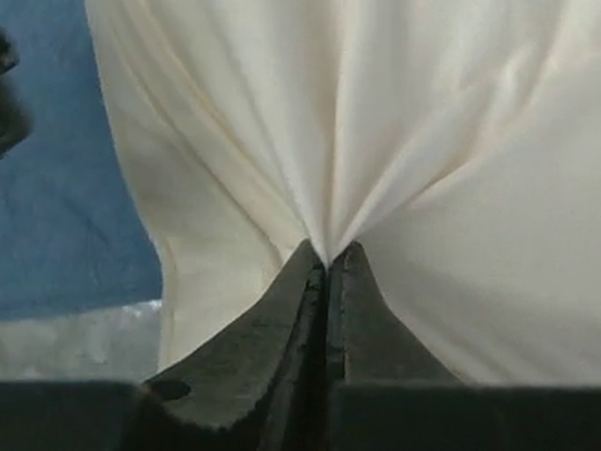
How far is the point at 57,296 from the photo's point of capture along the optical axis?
37.7cm

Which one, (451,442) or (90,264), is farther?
(90,264)

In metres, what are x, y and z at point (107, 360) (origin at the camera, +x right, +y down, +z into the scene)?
(-0.095, 0.066, 0.370)

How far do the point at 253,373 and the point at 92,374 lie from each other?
0.31 metres

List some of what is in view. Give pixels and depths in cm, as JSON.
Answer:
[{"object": "pillow", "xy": [581, 10], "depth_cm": 23.4}]

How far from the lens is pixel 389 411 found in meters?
0.03

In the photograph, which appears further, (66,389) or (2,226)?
(2,226)

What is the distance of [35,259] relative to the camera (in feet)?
1.25

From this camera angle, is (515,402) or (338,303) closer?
(515,402)

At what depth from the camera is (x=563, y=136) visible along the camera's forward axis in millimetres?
241

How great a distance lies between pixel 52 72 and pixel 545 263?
0.26 metres

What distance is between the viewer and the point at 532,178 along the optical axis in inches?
9.62

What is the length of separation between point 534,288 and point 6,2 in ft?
0.97

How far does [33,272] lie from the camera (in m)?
0.38

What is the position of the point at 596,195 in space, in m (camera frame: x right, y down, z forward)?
(0.104, -0.010, 0.245)

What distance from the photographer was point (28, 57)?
371mm

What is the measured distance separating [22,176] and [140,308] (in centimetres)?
9.3

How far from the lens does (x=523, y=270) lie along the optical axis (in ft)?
0.83
